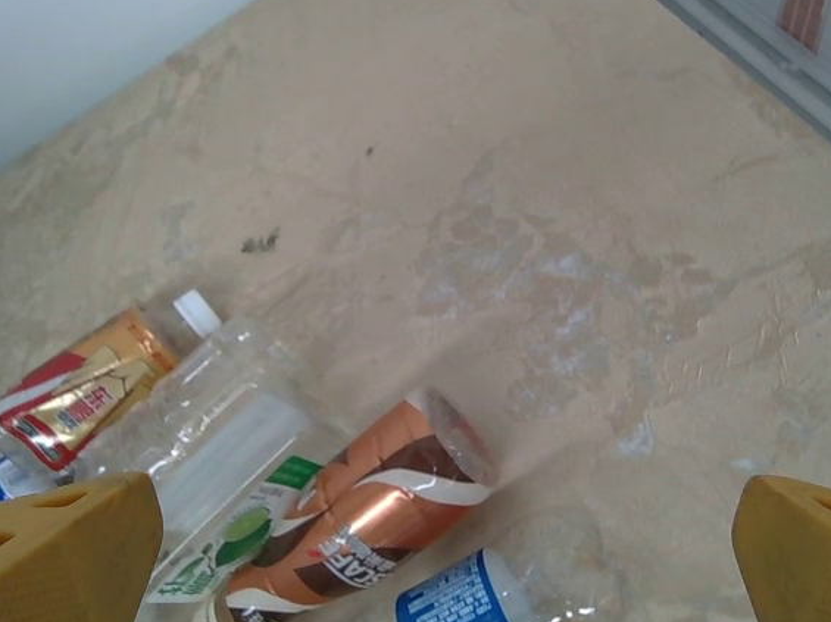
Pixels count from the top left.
Is a left pan the correct fix for the green-and-white label located at (199, 572) being off-centre?
Yes.
To move the view from the blue label located at (453, 612) over to the green-and-white label located at (199, 572), should the frame pan right or left?
Left.
